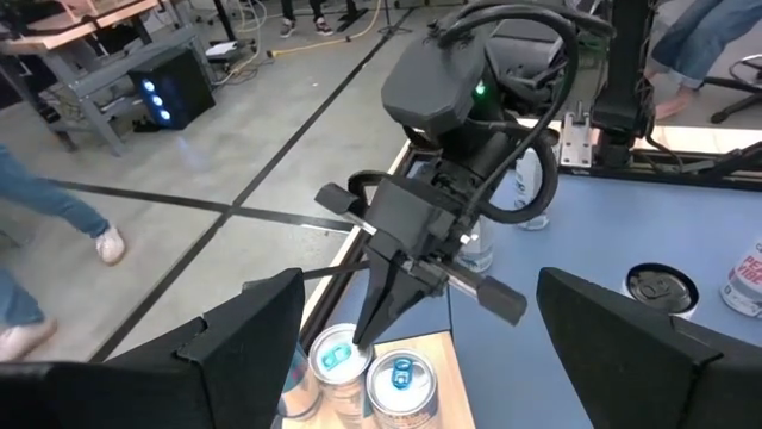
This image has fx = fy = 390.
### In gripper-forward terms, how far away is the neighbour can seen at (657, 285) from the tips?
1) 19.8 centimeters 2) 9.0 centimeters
1) 19.8 centimeters

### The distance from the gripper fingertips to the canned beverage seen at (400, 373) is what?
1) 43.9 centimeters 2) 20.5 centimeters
2) 20.5 centimeters

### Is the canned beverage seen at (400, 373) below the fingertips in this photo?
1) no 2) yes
2) yes

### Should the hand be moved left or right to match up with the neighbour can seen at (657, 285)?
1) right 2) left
1) right

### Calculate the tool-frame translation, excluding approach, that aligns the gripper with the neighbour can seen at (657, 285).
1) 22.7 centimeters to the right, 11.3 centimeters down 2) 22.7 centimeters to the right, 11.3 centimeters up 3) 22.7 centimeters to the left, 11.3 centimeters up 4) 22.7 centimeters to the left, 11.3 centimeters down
1) 22.7 centimeters to the right, 11.3 centimeters down

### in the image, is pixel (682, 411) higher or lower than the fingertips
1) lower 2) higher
1) lower

